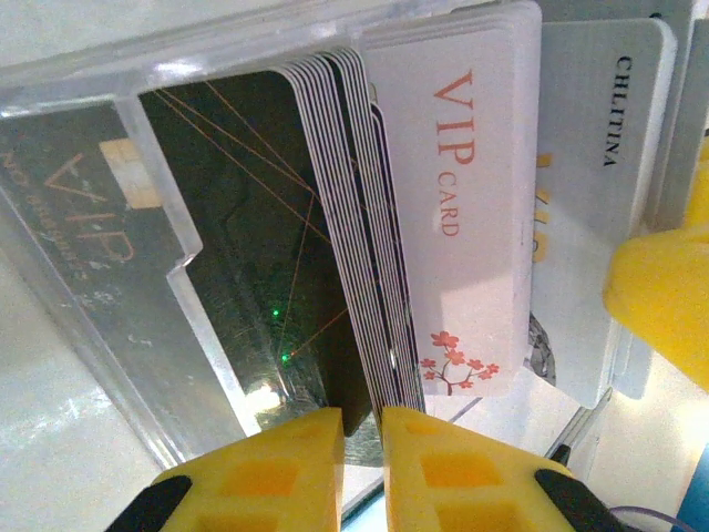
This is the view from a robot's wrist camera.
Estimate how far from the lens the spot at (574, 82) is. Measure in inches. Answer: It's 3.3 in away.
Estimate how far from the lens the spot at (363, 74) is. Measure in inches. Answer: It's 2.4 in away.
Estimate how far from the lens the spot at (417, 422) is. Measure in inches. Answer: It's 3.2 in away.
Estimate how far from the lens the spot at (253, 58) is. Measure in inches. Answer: It's 4.1 in away.
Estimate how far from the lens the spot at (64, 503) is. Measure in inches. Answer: It's 4.1 in away.
